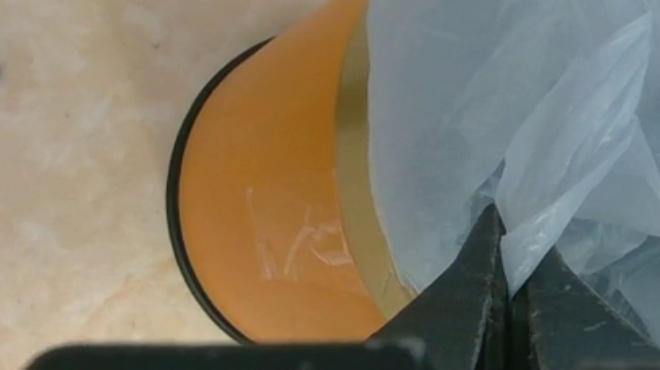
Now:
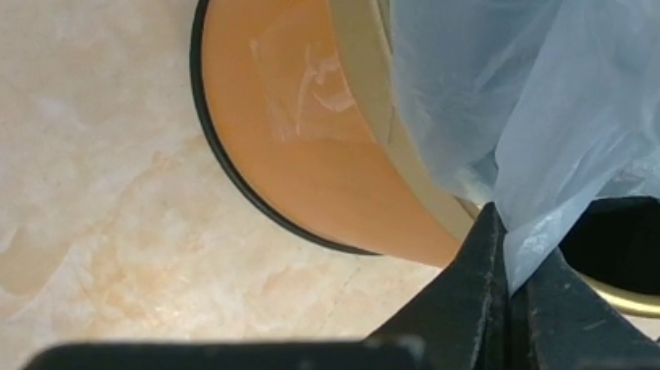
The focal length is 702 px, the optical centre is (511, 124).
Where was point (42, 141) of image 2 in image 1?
[20, 264]
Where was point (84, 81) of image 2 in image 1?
[66, 207]
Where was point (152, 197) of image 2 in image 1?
[121, 319]
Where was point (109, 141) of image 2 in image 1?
[84, 264]
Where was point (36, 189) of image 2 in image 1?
[9, 312]
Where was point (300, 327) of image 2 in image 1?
out of view
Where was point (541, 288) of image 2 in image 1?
on the gripper
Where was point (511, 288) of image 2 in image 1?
on the gripper
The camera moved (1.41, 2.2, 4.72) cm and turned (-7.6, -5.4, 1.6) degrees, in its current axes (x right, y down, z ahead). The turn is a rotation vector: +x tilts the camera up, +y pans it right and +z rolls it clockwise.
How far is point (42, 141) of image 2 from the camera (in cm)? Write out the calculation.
In image 1: (20, 264)
Lens distortion: too large to triangulate
Depth by eye: about 35.0 cm
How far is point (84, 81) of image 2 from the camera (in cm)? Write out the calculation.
In image 1: (66, 207)
Lens distortion: small
Corrected for the turn = (66, 207) rotated by (7.6, 5.4, -1.6) degrees = (158, 122)
Disparity in x = 158 - 84 = 74 px
Pixels from centre = 158 - 511 = -353 px
Depth = (focal length * move right - pixels from centre * move ahead) / disparity = (702 * 1.41 - (-353) * 4.72) / 74 = (989.82 - (-1666.16)) / 74 = 2655.98 / 74 = 35.9 cm
